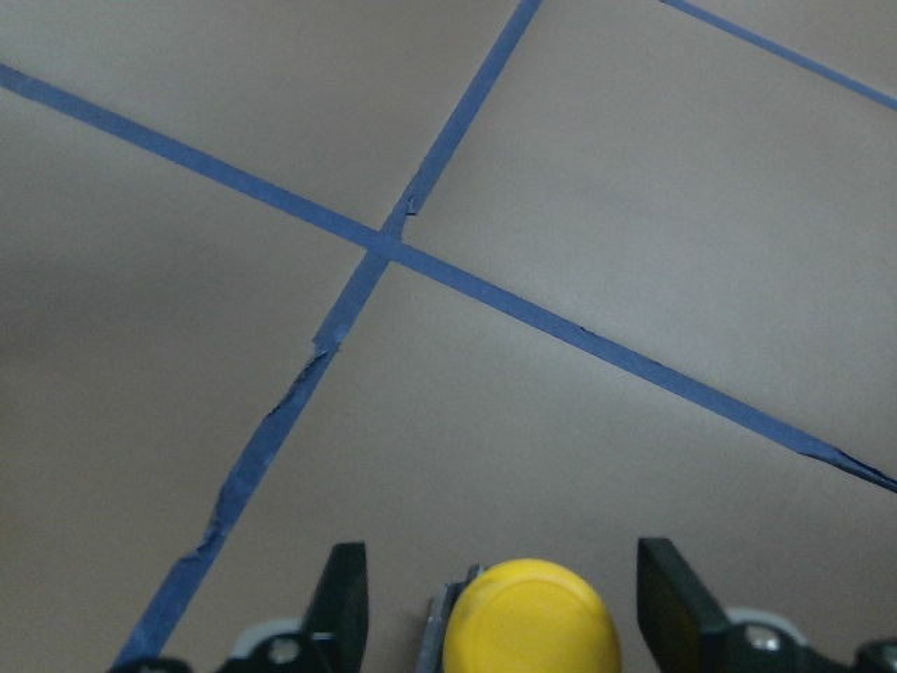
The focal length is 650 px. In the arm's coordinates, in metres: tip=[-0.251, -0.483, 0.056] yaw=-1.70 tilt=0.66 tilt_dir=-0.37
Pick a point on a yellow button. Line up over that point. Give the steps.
Yellow button: pixel (531, 617)
Spot straight below the gripper: (499, 571)
Offset right in the picture ~ 0.001 m
Offset up in the picture ~ -0.013 m
Picture right, in the arm's axes = (cos(yaw), sin(yaw)) = (cos(-1.70), sin(-1.70)) = (-0.129, -0.992)
Picture up, in the arm's axes = (-sin(yaw), cos(yaw)) = (0.992, -0.129)
Move = offset right * picture right + offset up * picture up = 0.001 * (-0.129, -0.992) + (-0.013) * (0.992, -0.129) = (-0.013, 0.001) m
Goal = tip + move = (-0.251, -0.483) + (-0.013, 0.001) = (-0.264, -0.482) m
Length of the move = sqrt((-0.013)**2 + 0.001**2) = 0.013 m
Lined up before the move (within 0.02 m)? 0.013 < 0.02, so yes
